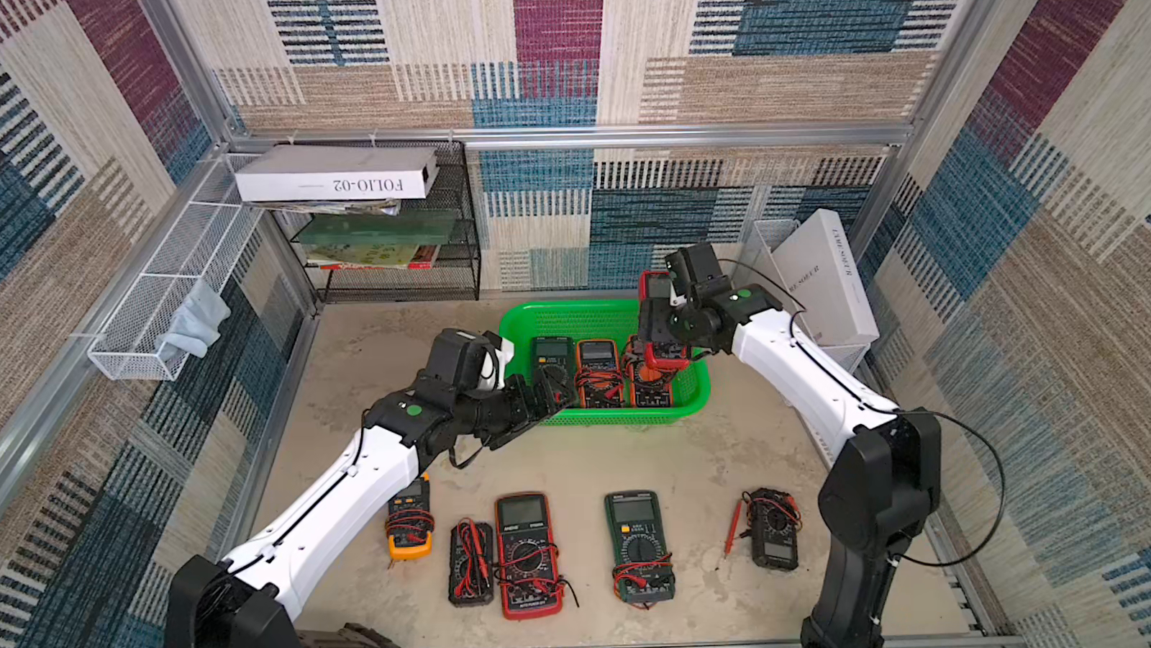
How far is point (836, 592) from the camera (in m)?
0.614
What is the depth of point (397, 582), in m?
0.848
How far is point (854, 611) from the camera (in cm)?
60.0
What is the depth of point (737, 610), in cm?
81.3
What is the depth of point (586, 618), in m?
0.814
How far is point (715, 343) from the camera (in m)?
0.667
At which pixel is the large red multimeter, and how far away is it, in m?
(529, 569), 0.821 m
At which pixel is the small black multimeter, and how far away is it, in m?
(761, 555), 0.833 m
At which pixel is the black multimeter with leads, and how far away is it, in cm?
(470, 543), 83.9 cm
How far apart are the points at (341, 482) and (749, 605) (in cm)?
64.4
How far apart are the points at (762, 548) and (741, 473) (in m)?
0.151
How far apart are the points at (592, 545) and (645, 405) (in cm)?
27.4
